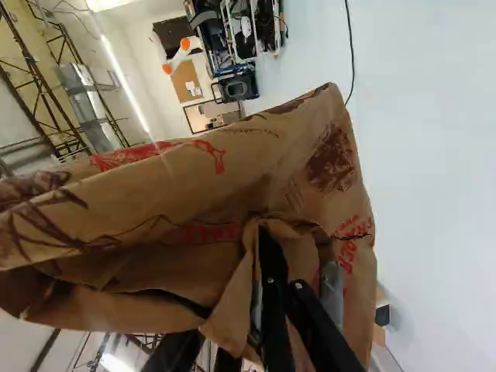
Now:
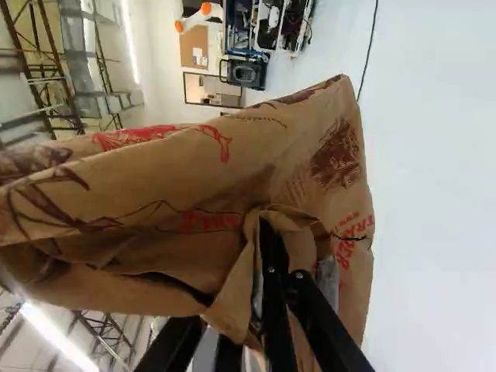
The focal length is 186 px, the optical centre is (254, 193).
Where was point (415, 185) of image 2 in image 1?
[448, 138]
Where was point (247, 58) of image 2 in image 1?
[235, 73]
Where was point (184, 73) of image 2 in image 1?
[184, 108]
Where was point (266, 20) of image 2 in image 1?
[240, 32]
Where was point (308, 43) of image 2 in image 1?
[287, 36]
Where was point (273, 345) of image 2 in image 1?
on the gripper
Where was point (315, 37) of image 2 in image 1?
[292, 29]
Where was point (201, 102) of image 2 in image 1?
[206, 128]
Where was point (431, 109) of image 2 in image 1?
[437, 52]
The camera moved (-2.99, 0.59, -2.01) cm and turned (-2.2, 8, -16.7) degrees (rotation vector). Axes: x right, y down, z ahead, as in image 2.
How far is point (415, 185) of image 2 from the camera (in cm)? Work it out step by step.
In image 1: (448, 138)
Lens distortion: too large to triangulate
Estimated depth ≈ 86.5 cm
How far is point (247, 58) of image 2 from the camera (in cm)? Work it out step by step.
In image 1: (235, 73)
Lens distortion: small
Without the rotation = (235, 73) rotated by (2.2, -8, 16.7) degrees = (246, 57)
Parallax in x = 246 - 247 = -1 px, too small to triangulate
Estimated depth ≈ 374.3 cm
